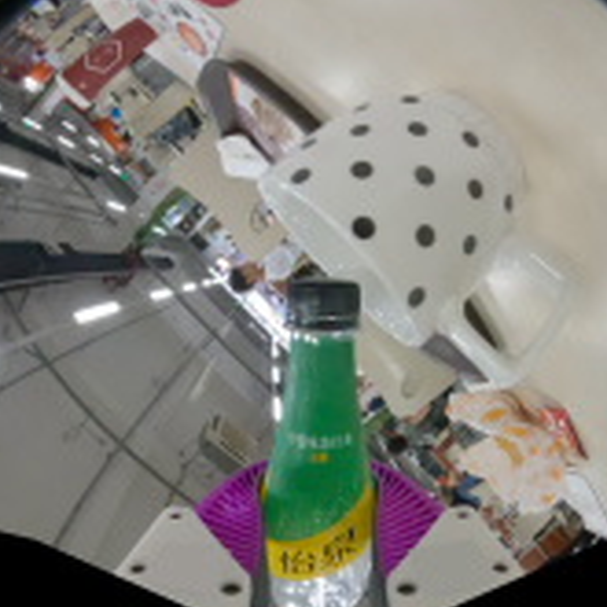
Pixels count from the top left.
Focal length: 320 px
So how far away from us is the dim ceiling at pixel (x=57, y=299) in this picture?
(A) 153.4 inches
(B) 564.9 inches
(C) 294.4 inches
A
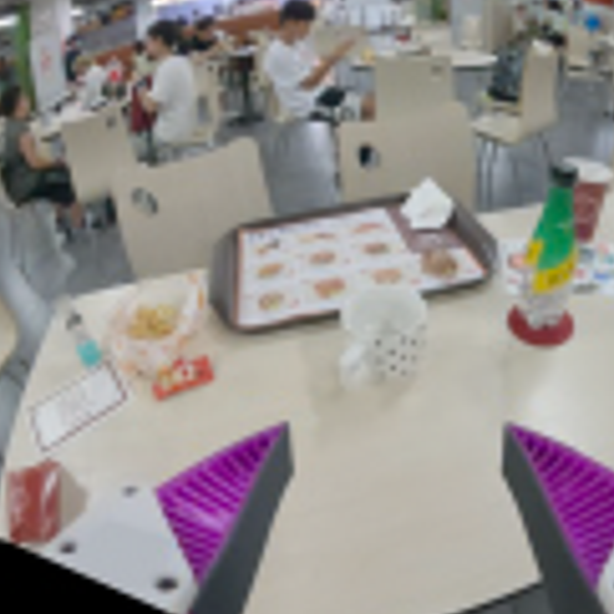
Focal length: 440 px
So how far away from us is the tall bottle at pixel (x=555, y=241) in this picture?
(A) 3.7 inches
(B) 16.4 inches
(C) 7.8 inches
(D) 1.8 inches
B
